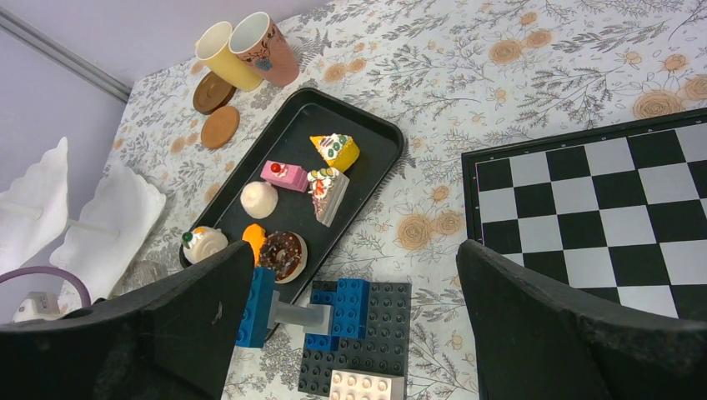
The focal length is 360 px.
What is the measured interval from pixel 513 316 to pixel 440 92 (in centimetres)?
43.3

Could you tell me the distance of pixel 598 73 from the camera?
1.314ft

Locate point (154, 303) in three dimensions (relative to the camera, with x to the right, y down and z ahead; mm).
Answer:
(-46, 23, 81)

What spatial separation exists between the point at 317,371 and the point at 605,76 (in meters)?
0.462

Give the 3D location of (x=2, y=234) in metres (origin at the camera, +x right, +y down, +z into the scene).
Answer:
(-0.584, 0.050, 0.587)

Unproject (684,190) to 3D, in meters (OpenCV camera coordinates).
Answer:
(0.284, -0.012, 0.310)

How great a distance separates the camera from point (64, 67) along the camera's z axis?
815mm

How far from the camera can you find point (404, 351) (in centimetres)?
37.6

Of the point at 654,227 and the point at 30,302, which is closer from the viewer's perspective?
the point at 654,227

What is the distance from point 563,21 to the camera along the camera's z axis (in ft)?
1.454

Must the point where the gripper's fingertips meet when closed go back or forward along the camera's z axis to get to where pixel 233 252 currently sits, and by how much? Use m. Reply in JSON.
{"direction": "back", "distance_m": 0.023}

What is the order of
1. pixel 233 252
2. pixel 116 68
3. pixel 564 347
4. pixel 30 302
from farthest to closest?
pixel 116 68
pixel 30 302
pixel 233 252
pixel 564 347

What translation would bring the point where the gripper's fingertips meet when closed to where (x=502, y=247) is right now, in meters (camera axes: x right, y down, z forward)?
(0.146, 0.025, 0.210)

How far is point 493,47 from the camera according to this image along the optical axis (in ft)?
1.554

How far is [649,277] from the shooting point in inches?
11.77

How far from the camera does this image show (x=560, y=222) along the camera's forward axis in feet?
1.128

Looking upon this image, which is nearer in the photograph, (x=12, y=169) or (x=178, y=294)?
(x=178, y=294)

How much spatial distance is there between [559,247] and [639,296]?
70 millimetres

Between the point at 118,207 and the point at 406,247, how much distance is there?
1.938ft

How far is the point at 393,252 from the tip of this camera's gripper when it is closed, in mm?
288

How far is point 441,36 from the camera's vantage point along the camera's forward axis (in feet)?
1.707

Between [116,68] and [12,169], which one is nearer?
[12,169]

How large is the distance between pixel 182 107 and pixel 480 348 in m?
0.800

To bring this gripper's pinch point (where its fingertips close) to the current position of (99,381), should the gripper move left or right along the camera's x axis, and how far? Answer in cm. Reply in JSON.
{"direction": "left", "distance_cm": 4.4}

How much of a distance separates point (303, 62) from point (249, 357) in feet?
1.592

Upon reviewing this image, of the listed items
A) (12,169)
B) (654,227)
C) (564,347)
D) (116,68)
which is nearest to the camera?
(564,347)

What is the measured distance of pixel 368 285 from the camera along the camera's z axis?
1.366 ft
